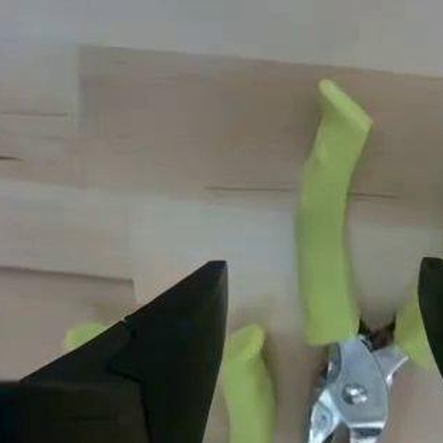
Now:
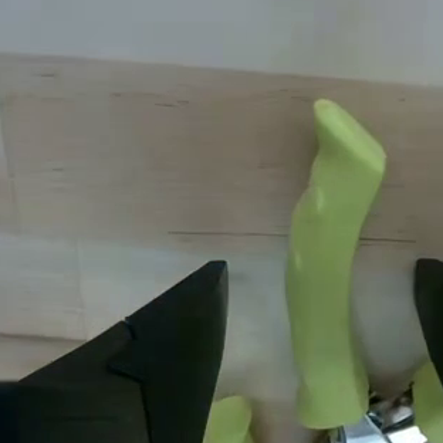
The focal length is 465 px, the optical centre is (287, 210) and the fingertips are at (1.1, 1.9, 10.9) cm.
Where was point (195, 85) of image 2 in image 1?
[231, 71]
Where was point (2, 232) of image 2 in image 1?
[71, 187]
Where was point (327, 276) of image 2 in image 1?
[326, 226]
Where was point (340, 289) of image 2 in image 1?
[337, 237]
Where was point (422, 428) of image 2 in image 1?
[403, 347]
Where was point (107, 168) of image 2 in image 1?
[159, 135]
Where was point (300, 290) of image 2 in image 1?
[306, 238]
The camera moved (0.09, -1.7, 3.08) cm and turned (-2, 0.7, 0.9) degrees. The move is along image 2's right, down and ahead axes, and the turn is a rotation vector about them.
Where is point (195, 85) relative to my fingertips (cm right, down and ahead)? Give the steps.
Same point in image 1: (231, 71)
Lens distortion: small
Corrected for the turn = (231, 71) rotated by (2, -0.7, -0.9) degrees = (222, 54)
Shift in y = 54 − 85 = -31 px
Pixels from centre = 54 − 210 = -156 px
Depth = (focal length × move down − pixels from centre × move ahead) / shift = (465 × (-1.7) − (-156) × 3.08) / (-31) = (-790.5 − (-480.48)) / (-31) = -310.02 / (-31) = 10.0 cm
Right of the camera = (x − centre x) × depth / focal length = (195 − 287) × 10.0 / 465 = -2.0 cm
Down from the camera = (y − centre y) × depth / focal length = (85 − 210) × 10.0 / 465 = -2.7 cm
From the fingertips = (right, down, depth) − fingertips = (-2.0, -2.7, 10.0) − (1.1, 1.9, 10.9) = (-3.1, -4.6, -0.9) cm
Is that point where the fingertips would close? no
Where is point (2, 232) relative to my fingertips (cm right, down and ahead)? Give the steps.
Same point in image 1: (71, 187)
Lens distortion: small
Corrected for the turn = (71, 187) rotated by (2, -0.7, -0.9) degrees = (63, 174)
Shift in x = 63 − 2 = 61 px
Pixels from centre = 63 − 287 = -224 px
Depth = (focal length × move right − pixels from centre × move ahead) / shift = (465 × 0.09 − (-224) × 3.08) / 61 = (41.85 − (-689.92)) / 61 = 731.77 / 61 = 12.0 cm
Right of the camera = (x − centre x) × depth / focal length = (2 − 287) × 12.0 / 465 = -7.4 cm
Down from the camera = (y − centre y) × depth / focal length = (232 − 210) × 12.0 / 465 = 0.6 cm
From the fingertips = (right, down, depth) − fingertips = (-7.4, 0.6, 12.0) − (1.1, 1.9, 10.9) = (-8.5, -1.3, 1.1) cm
Is that point where the fingertips would close? no
